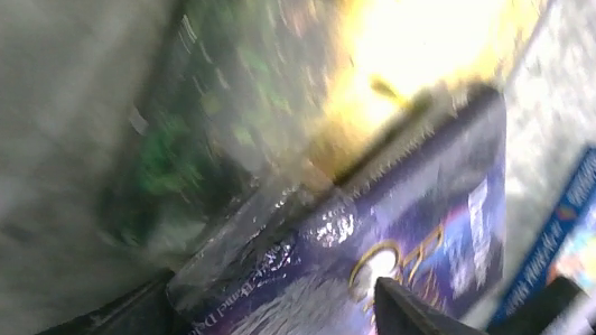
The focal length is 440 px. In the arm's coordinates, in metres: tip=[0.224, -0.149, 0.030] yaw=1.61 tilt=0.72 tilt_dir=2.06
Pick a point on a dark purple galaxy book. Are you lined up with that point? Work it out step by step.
Dark purple galaxy book: at (403, 217)
Spot straight below the gripper: (272, 283)
Error right in the picture ~ 0.045 m
Error up in the picture ~ 0.016 m
Picture right, in the arm's axes = (cos(yaw), sin(yaw)) = (cos(1.61), sin(1.61)) = (-0.039, 0.999)
Picture up, in the arm's axes = (-sin(yaw), cos(yaw)) = (-0.999, -0.039)
Move = error right * picture right + error up * picture up = 0.045 * (-0.039, 0.999) + 0.016 * (-0.999, -0.039) = (-0.018, 0.044) m
New position = tip + move = (0.224, -0.149) + (-0.018, 0.044) = (0.206, -0.105) m
Length of the move = sqrt((-0.018)**2 + 0.044**2) = 0.048 m
Lined up (within 0.02 m)? 0.048 >= 0.02, so no
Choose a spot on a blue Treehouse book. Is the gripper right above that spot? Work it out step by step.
Blue Treehouse book: at (594, 206)
Spot straight below the gripper: (272, 283)
Error right in the picture ~ 0.297 m
Error up in the picture ~ -0.072 m, ignoring height (the point only appears above the landing spot because of the viewpoint)
Picture right, in the arm's axes = (cos(yaw), sin(yaw)) = (cos(1.61), sin(1.61)) = (-0.039, 0.999)
Picture up, in the arm's axes = (-sin(yaw), cos(yaw)) = (-0.999, -0.039)
Move = error right * picture right + error up * picture up = 0.297 * (-0.039, 0.999) + (-0.072) * (-0.999, -0.039) = (0.060, 0.300) m
New position = tip + move = (0.224, -0.149) + (0.060, 0.300) = (0.284, 0.151) m
Length of the move = sqrt(0.060**2 + 0.300**2) = 0.306 m
Lined up (within 0.02 m)? 0.306 >= 0.02, so no
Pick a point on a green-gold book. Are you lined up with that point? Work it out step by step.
Green-gold book: at (269, 61)
Spot straight below the gripper: (272, 283)
Error right in the picture ~ 0.005 m
Error up in the picture ~ 0.070 m
Picture right, in the arm's axes = (cos(yaw), sin(yaw)) = (cos(1.61), sin(1.61)) = (-0.039, 0.999)
Picture up, in the arm's axes = (-sin(yaw), cos(yaw)) = (-0.999, -0.039)
Move = error right * picture right + error up * picture up = 0.005 * (-0.039, 0.999) + 0.070 * (-0.999, -0.039) = (-0.070, 0.002) m
New position = tip + move = (0.224, -0.149) + (-0.070, 0.002) = (0.154, -0.147) m
Length of the move = sqrt((-0.070)**2 + 0.002**2) = 0.070 m
Lined up (within 0.02 m)? 0.070 >= 0.02, so no
